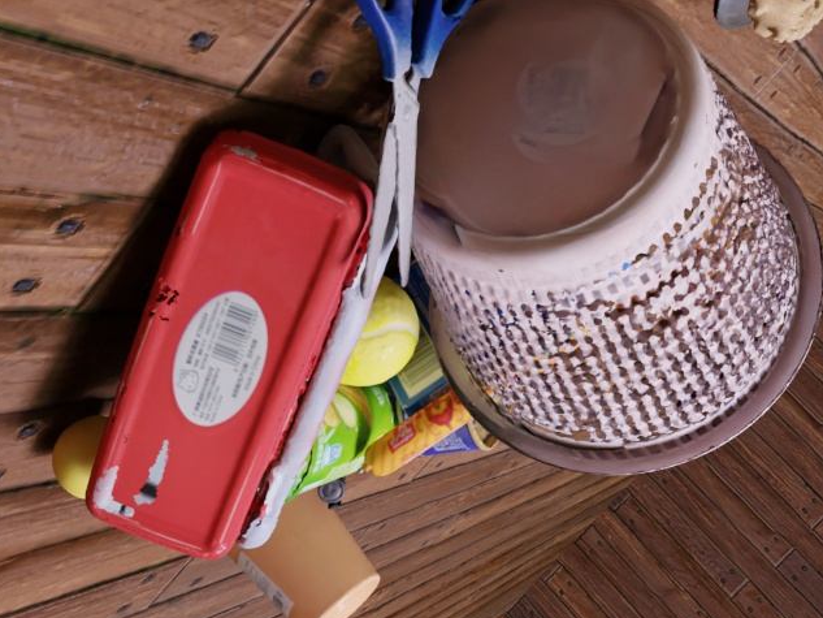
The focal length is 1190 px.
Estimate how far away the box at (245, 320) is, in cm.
55.3
